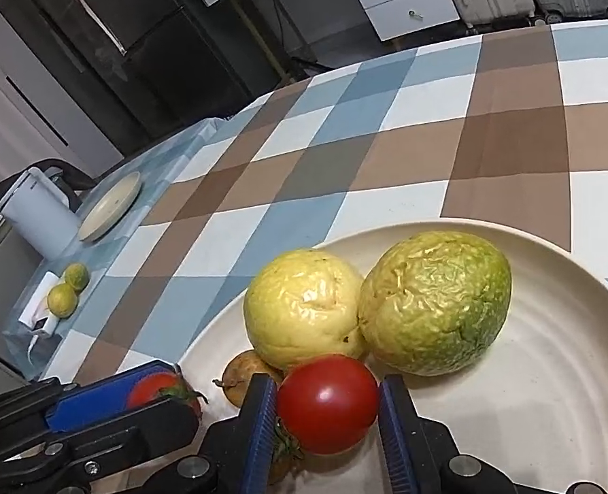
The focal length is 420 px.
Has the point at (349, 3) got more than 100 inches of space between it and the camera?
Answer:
no
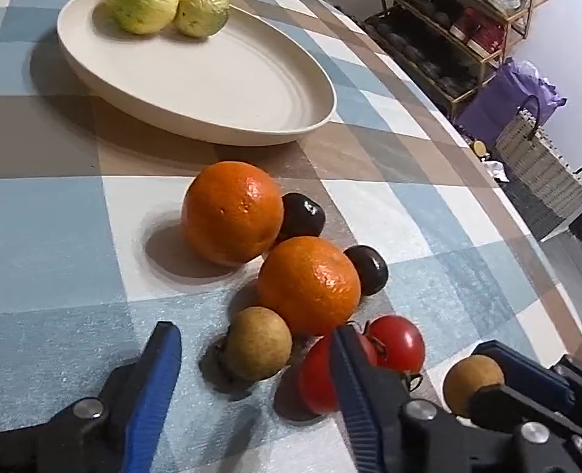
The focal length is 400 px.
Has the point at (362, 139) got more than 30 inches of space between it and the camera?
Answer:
no
